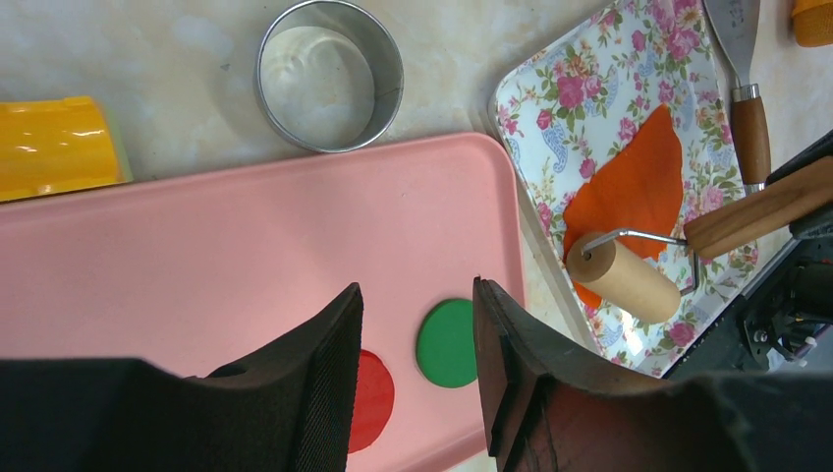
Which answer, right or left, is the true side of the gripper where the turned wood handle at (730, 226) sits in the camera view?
Right
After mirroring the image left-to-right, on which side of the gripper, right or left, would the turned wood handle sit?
Left
